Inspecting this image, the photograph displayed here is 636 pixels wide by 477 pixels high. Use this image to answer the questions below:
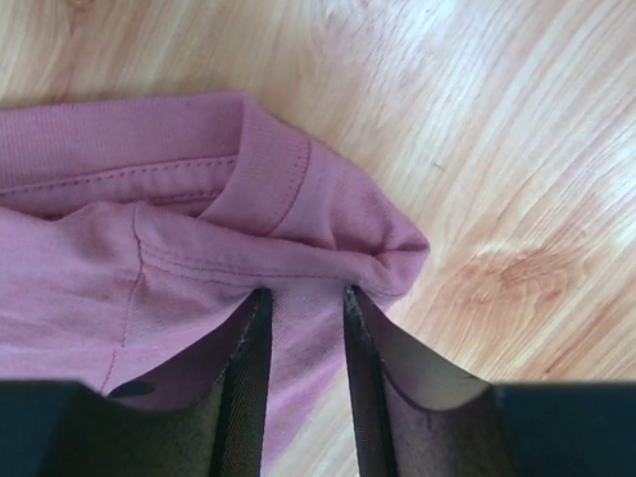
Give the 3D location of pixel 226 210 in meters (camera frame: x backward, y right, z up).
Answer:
(-0.132, -0.024, 0.007)

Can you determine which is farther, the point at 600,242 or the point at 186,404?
the point at 600,242

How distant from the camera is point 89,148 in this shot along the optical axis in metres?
0.12

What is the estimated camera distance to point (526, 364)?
18.1 cm

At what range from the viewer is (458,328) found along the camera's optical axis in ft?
0.55

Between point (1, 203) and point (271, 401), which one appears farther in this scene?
point (271, 401)

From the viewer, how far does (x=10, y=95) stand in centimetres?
11.6

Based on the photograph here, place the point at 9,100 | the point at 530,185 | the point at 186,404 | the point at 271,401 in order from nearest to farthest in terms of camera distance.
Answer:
the point at 186,404, the point at 9,100, the point at 530,185, the point at 271,401

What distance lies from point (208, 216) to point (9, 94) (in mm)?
55

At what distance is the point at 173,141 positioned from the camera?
0.12 meters

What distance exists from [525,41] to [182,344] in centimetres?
12.9

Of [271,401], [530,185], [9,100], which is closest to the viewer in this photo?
[9,100]

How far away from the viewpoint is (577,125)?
0.446 ft

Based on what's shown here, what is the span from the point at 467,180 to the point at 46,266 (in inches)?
4.66

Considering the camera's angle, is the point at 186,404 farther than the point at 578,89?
No

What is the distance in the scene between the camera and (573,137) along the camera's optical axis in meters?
0.14

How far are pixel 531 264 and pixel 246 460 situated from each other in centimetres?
11.0

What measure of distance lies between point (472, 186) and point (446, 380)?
7.4 centimetres

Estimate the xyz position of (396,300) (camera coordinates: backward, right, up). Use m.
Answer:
(-0.153, 0.024, -0.019)

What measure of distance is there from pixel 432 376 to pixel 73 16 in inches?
4.21

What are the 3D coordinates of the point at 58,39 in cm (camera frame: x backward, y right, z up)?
(-11.1, -5.9, 4.5)

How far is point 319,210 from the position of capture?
5.30 inches

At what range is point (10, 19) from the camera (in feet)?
0.35
